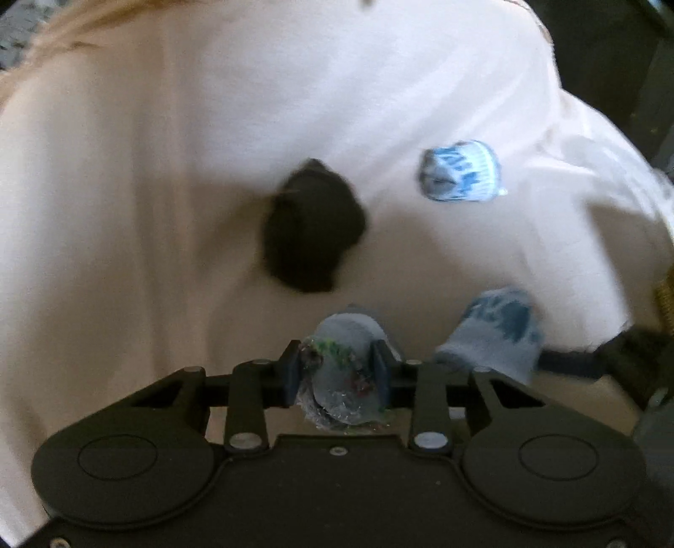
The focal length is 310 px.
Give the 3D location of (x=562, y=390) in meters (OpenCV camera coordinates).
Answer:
(0.147, 0.072, 0.159)

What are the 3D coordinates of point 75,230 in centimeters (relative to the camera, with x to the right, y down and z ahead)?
(-18.1, -3.5, 15.3)

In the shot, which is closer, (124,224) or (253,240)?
(124,224)

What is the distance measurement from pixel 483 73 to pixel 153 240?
35.3 centimetres

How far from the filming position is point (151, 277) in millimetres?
195

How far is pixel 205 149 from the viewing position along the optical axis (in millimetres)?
193

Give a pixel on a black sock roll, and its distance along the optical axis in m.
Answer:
(311, 227), 0.198 m

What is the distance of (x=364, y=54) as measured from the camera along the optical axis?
0.674ft

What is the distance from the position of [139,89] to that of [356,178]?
186mm

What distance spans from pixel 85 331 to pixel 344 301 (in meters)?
0.190

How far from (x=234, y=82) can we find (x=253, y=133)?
0.141ft

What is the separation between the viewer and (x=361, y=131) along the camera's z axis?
242mm

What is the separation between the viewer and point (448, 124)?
264 mm

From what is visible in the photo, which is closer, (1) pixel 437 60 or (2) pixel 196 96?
(2) pixel 196 96

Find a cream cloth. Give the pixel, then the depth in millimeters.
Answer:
(127, 210), 175 millimeters

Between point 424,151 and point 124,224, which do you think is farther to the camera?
point 424,151

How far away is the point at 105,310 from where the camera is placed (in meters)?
0.175

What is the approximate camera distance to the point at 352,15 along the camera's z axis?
181 mm

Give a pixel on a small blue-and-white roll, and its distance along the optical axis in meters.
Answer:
[461, 170], 0.239 meters

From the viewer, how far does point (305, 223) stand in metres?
0.195
